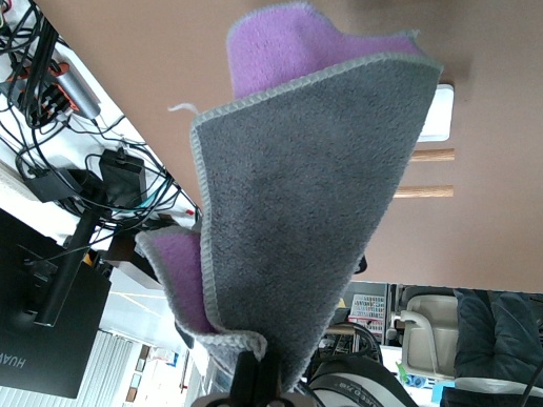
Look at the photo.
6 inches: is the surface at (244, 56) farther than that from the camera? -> Yep.
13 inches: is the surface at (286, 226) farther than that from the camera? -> Nope.
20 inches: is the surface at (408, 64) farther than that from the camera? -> Nope.
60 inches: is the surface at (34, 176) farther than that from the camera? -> Nope.
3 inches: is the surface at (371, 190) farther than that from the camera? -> Yep.
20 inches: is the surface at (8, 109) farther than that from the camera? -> Yep.
